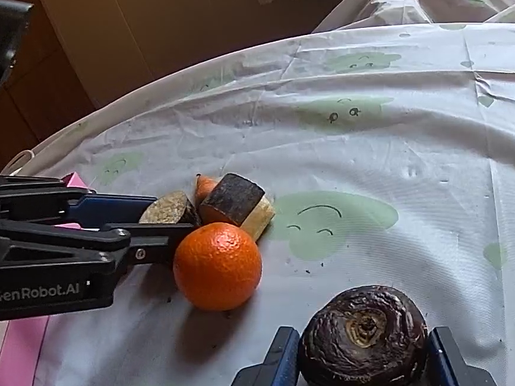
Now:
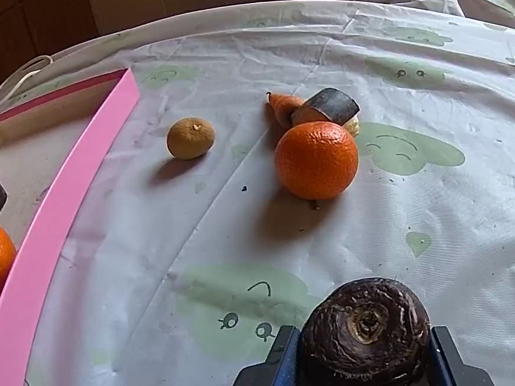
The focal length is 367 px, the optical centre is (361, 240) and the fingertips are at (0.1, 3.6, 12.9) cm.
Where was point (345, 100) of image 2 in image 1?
[245, 186]
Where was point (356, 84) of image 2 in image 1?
[286, 143]
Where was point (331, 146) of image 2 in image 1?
[214, 258]
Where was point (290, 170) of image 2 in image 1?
[185, 287]
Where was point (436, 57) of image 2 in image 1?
[376, 84]
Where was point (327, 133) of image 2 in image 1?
[209, 244]
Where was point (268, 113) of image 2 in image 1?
[195, 203]
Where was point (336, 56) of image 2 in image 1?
[267, 111]
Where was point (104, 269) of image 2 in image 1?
out of view
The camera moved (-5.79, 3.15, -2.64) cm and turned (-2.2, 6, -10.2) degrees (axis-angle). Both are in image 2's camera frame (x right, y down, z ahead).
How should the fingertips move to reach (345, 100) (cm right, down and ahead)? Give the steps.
Match in image 1: (245, 186)
Lens distortion: small
Without the rotation = (245, 186) rotated by (2.2, -6, 10.2) degrees = (214, 145)
Disparity in x = 214 − 345 = -131 px
Pixels from centre = 214 − 361 = -147 px
Depth = (focal length × move right − pixels from centre × move ahead) / disparity = (367 × (-5.79) − (-147) × (-2.64)) / (-131) = (-2124.93 − 388.08) / (-131) = -2513.01 / (-131) = 19.2 cm
Right of the camera ≈ -0.9 cm
Down from the camera ≈ -7.8 cm
Offset = (right, down, depth) − fingertips = (-0.9, -7.8, 19.2) − (0.1, 3.6, 12.9) = (-1.0, -11.4, 6.3) cm
Between the fingers? no
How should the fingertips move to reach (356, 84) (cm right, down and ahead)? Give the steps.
Match in image 1: (286, 143)
Lens distortion: small
Without the rotation = (286, 143) rotated by (2.2, -6, 10.2) degrees = (265, 109)
Disparity in x = 265 − 356 = -91 px
Pixels from centre = 265 − 361 = -96 px
Depth = (focal length × move right − pixels from centre × move ahead) / disparity = (367 × (-5.79) − (-96) × (-2.64)) / (-91) = (-2124.93 − 253.44) / (-91) = -2378.37 / (-91) = 26.1 cm
Right of the camera ≈ -0.4 cm
Down from the camera ≈ -11.9 cm
Offset = (right, down, depth) − fingertips = (-0.4, -11.9, 26.1) − (0.1, 3.6, 12.9) = (-0.5, -15.5, 13.2) cm
Between the fingers? no
